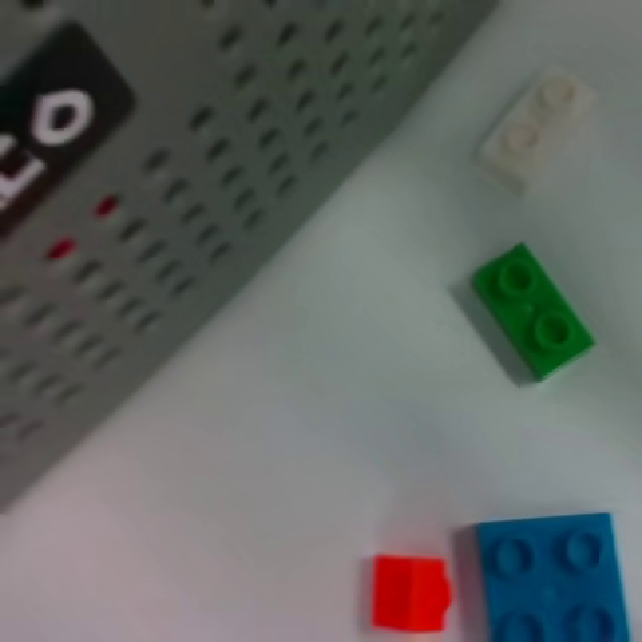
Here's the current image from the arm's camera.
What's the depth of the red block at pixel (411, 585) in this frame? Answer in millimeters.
Depth: 177 millimeters.

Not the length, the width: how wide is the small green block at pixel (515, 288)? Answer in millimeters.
Just about 16 millimeters.

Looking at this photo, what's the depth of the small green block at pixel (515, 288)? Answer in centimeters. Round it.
Looks like 20 centimeters.

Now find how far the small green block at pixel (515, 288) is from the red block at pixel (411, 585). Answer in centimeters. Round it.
About 7 centimeters.

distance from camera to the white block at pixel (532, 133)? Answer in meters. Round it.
Looks like 0.21 meters.

